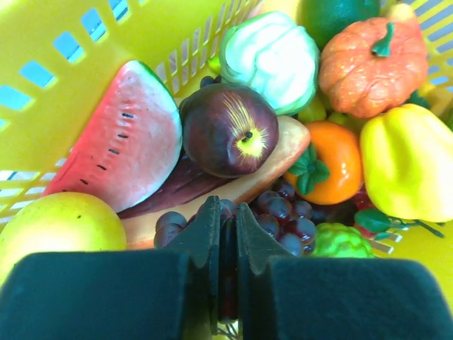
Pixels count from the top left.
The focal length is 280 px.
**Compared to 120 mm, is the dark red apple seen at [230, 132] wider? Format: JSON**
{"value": false}

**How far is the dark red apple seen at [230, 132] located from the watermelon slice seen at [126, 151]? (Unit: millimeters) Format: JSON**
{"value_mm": 79}

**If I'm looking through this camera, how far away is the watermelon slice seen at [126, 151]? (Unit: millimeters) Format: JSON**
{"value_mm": 205}

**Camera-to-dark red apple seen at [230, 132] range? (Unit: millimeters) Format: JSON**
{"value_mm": 193}

